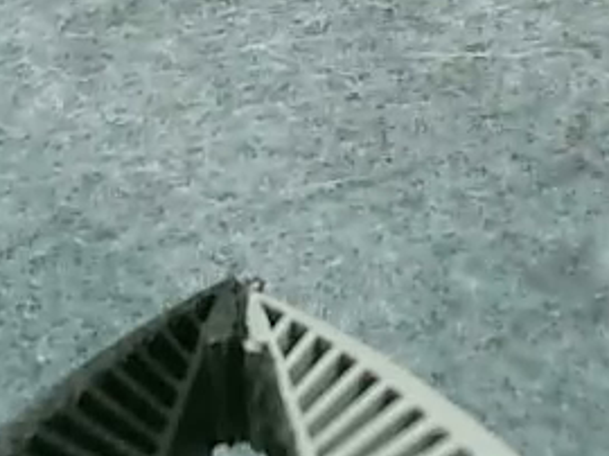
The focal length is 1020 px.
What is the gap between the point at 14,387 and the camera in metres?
0.177

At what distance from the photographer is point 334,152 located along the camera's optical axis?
19.1cm

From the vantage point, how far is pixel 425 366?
0.175 m

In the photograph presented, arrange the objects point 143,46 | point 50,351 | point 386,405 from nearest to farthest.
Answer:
point 386,405
point 50,351
point 143,46

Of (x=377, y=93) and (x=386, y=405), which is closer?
(x=386, y=405)

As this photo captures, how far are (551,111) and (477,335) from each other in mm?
46

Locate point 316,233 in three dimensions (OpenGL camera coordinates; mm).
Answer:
(2, -1, -185)

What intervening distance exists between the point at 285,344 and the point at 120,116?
0.294 ft

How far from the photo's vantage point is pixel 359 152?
0.190 meters

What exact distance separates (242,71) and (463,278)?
59 mm

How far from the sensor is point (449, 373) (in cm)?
17.5

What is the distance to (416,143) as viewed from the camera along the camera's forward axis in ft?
0.624

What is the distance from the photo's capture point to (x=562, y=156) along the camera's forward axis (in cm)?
18.8

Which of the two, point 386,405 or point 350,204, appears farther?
point 350,204

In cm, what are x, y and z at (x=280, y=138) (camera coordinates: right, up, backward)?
(-0.4, 1.7, -19.2)

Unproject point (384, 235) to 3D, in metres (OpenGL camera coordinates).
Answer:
(0.014, -0.001, -0.184)

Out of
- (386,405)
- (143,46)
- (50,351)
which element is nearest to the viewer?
(386,405)

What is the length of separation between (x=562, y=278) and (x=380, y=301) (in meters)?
0.032

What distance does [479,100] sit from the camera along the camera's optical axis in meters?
0.193

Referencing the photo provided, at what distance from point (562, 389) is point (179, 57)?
0.095 meters

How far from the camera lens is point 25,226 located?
7.41 inches
